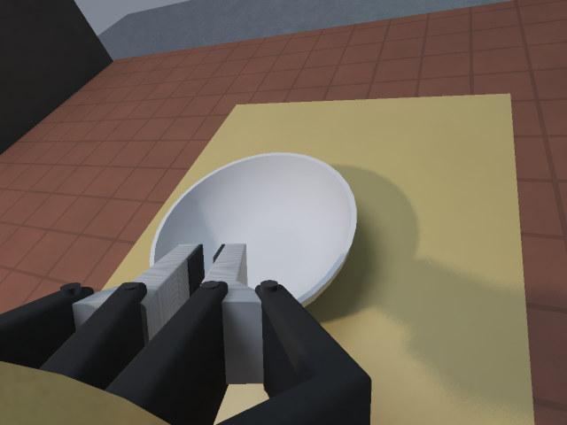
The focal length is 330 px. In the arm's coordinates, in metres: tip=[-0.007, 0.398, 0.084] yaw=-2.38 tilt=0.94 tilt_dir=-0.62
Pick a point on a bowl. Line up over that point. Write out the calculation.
Bowl: pixel (269, 217)
Spot straight below the gripper: (254, 321)
Offset right in the picture ≈ -0.003 m
Offset up in the picture ≈ 0.095 m
Picture right, in the arm's axes = (cos(yaw), sin(yaw)) = (cos(-2.38), sin(-2.38)) = (-0.724, -0.690)
Picture up, in the arm's axes = (-sin(yaw), cos(yaw)) = (0.690, -0.724)
Move = offset right · picture right + offset up · picture up = -0.003 · (-0.724, -0.690) + 0.095 · (0.690, -0.724) = (0.068, -0.067) m
New position = tip + move = (-0.007, 0.398) + (0.068, -0.067) = (0.061, 0.331) m
Distance to move = √(0.068² + (-0.067)²) = 0.095 m
Already lined up (within 0.02 m)? 0.095 ≥ 0.02, so no
